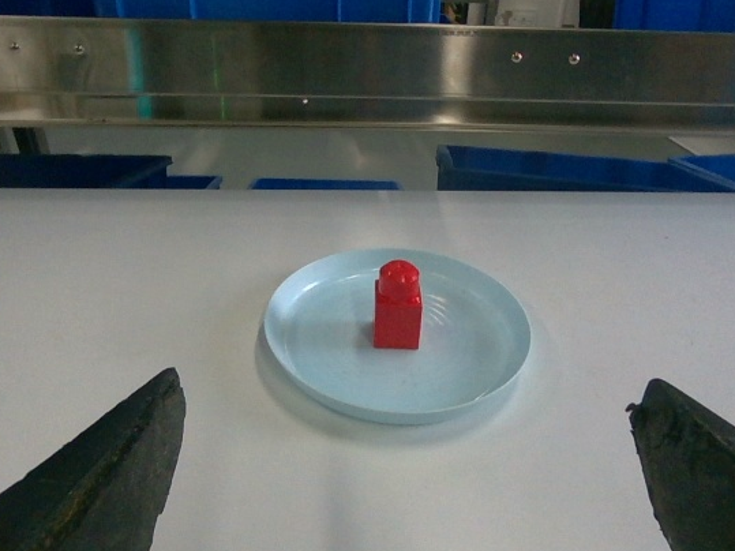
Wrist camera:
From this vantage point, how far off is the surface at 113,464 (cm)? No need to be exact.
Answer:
7
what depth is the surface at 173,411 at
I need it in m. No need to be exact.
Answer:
0.09
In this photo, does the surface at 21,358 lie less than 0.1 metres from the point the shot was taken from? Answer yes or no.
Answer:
No.
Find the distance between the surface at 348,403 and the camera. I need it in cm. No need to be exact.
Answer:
31
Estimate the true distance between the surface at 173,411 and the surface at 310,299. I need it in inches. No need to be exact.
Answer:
13
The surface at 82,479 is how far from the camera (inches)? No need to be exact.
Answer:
3
